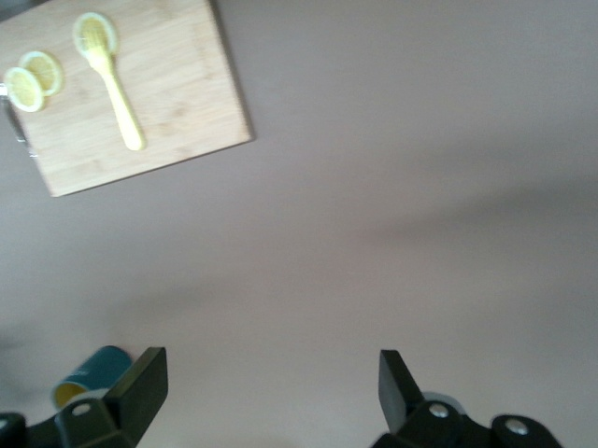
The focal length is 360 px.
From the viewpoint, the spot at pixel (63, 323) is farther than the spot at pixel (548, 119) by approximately 21.6 cm.
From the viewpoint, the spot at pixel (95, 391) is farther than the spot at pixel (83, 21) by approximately 9.6 cm.
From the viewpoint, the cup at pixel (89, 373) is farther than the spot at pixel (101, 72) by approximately 10.0 cm.
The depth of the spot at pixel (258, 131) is 49.6 cm.
